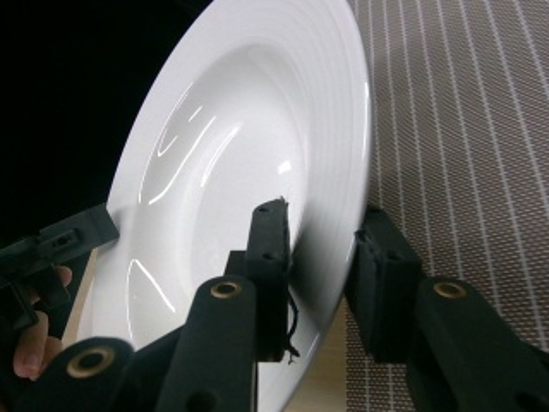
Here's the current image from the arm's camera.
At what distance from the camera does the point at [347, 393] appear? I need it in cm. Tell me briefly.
About 18.4 centimeters from the camera.
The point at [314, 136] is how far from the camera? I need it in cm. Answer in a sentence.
Its depth is about 10.6 centimeters.
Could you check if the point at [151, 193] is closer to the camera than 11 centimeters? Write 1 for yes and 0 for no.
0
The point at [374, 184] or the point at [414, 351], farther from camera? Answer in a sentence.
It's the point at [374, 184].
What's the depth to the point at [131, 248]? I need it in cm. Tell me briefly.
Close to 22.9 centimeters.
